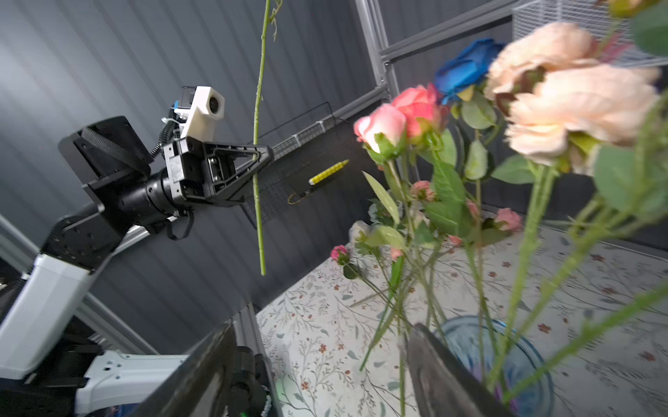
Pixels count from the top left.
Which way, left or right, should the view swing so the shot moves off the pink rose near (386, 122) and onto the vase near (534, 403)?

Right.

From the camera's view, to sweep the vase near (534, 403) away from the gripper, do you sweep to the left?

No.

